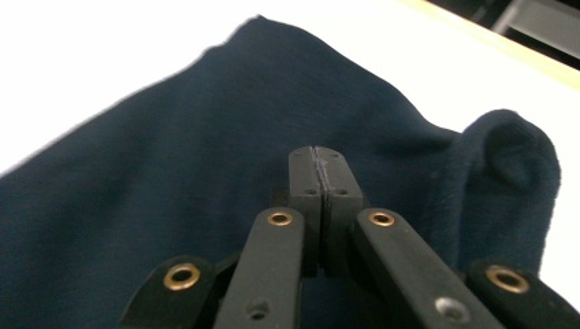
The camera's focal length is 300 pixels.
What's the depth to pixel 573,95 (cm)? ~29 cm
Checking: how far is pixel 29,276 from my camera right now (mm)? ~131 mm
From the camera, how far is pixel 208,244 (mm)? ~162 mm
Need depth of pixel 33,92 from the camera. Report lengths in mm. ~208 mm
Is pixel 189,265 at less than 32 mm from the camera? No
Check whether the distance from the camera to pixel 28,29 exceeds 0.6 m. No
